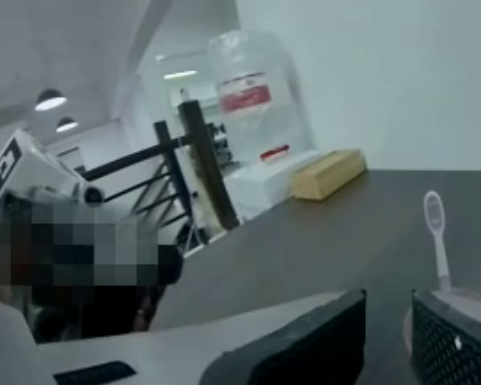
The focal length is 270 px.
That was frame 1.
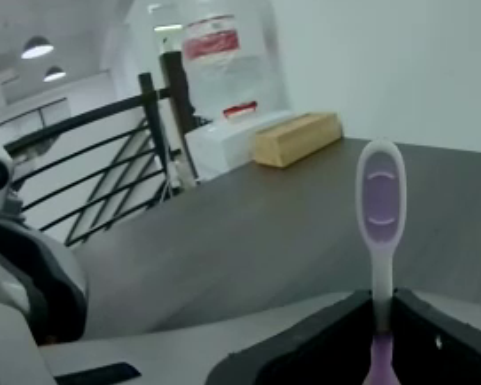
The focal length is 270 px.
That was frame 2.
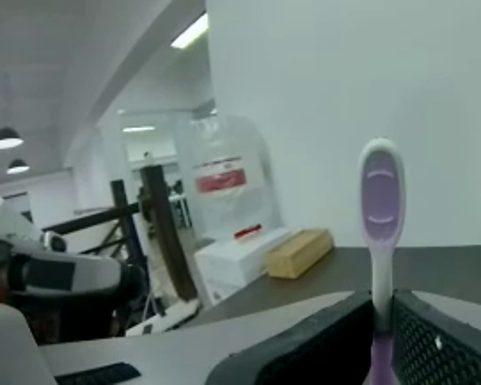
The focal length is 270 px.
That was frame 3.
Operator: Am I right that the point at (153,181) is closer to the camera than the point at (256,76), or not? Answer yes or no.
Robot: No.
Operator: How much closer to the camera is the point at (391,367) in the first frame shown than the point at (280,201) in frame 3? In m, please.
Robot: 0.859m.
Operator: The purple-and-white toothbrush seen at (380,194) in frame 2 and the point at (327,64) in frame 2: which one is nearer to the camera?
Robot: The purple-and-white toothbrush seen at (380,194) in frame 2.
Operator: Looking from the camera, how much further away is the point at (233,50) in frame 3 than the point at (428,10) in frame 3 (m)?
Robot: 0.640m.
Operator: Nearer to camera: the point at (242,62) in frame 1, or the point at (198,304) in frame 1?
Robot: The point at (198,304) in frame 1.
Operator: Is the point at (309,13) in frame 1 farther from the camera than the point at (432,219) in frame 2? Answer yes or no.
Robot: Yes.
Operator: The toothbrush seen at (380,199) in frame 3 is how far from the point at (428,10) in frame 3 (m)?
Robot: 0.753m.
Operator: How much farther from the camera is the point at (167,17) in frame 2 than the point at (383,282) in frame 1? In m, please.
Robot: 3.397m.
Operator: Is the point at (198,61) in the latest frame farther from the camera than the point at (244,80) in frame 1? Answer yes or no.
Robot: Yes.
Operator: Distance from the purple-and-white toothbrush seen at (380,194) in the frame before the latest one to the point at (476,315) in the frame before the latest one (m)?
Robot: 0.201m.
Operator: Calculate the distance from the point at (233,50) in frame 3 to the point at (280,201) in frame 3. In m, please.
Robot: 0.674m.
